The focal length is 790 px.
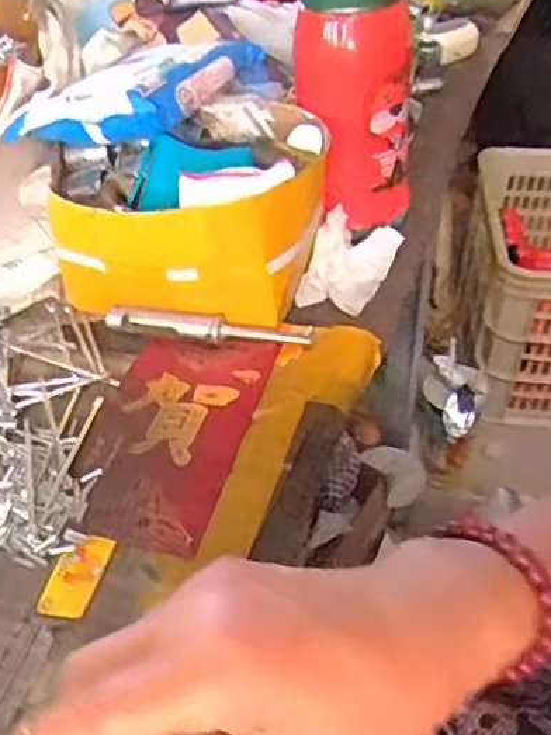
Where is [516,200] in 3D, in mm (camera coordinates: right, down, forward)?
(403, -280, 1342)

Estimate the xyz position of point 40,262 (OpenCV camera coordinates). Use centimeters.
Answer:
(-17.2, -7.7, 57.0)

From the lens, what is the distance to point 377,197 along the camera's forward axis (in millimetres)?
570

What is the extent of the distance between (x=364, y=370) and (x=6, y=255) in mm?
309

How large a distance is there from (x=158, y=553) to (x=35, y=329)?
202 millimetres

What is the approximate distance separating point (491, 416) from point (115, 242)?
2.889 ft

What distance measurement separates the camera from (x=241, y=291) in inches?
19.45

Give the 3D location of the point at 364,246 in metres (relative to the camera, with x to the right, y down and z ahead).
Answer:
(0.061, -0.082, 0.541)

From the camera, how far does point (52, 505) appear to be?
0.415 metres

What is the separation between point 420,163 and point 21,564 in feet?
1.988

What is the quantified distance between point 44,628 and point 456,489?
0.890 metres

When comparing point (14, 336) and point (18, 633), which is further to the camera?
point (14, 336)

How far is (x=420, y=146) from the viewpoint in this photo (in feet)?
2.669

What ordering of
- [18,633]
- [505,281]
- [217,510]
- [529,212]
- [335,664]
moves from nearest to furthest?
[335,664] < [18,633] < [217,510] < [505,281] < [529,212]

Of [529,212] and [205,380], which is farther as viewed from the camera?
[529,212]

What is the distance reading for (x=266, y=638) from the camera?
0.241 metres

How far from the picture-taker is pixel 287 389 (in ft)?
1.555

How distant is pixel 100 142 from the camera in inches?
20.19

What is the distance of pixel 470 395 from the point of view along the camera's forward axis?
1023 mm

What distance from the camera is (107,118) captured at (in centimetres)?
48.4

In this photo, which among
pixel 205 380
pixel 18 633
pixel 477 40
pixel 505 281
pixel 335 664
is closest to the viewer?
pixel 335 664

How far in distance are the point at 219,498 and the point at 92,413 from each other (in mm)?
102

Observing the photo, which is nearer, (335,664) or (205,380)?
(335,664)
